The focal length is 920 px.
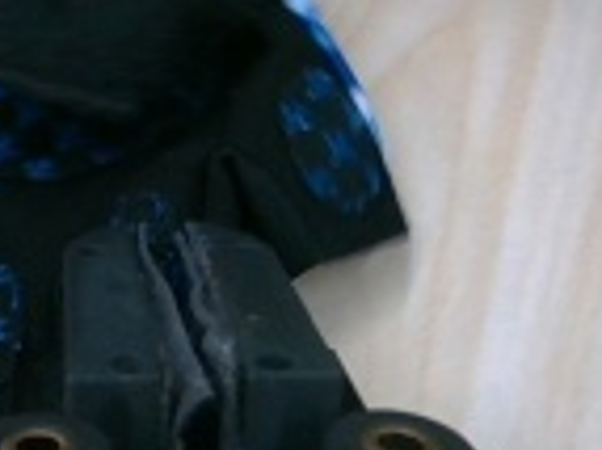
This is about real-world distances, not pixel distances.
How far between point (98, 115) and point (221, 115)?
0.015 m

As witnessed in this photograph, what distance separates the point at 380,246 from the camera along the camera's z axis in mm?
129

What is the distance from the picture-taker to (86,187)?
0.352 ft

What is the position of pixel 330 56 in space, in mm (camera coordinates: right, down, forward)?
(3, -24, 133)

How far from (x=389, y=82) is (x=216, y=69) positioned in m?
0.032

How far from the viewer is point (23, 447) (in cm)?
6.4

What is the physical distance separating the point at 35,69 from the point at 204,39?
2.4 cm

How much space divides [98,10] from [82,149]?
24 millimetres

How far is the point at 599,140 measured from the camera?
0.140 meters

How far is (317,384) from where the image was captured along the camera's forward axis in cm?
7.4

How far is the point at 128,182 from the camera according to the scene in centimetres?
10.8

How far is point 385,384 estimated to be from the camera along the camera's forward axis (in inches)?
4.73

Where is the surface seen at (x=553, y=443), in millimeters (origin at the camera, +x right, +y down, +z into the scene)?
(29, 26, 119)

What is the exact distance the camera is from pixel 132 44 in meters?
0.113

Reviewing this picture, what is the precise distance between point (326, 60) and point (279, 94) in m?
0.017

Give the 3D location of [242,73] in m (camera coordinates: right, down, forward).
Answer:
(-0.008, -0.020, 0.122)

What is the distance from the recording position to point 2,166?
111 millimetres
